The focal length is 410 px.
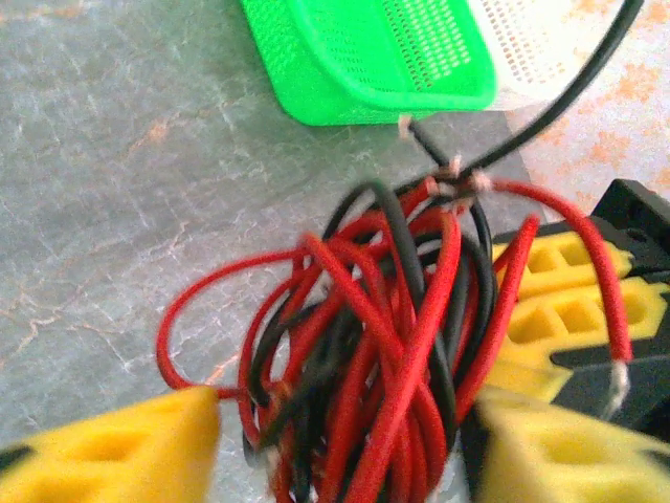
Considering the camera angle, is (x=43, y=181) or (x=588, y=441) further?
(x=43, y=181)

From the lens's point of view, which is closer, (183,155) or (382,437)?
(382,437)

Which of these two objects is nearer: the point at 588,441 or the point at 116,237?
the point at 588,441

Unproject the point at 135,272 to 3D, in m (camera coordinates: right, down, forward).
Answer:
(-0.125, 0.013, 0.264)

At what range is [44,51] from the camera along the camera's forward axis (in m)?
0.269

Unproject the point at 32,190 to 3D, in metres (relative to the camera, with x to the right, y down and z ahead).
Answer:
(-0.177, -0.037, 0.243)

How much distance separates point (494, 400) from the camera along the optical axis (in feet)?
0.261

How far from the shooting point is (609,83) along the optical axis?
0.600 meters

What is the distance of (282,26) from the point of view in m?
0.321

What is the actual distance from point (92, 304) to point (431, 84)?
0.418 metres

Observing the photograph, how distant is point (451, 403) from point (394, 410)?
1.9cm

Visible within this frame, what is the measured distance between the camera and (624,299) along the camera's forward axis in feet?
0.359

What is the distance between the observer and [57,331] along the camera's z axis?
9.06 inches

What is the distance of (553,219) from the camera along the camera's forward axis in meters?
0.650

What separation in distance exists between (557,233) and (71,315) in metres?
0.250

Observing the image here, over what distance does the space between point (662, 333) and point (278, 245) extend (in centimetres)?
26.6

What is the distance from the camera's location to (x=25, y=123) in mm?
251
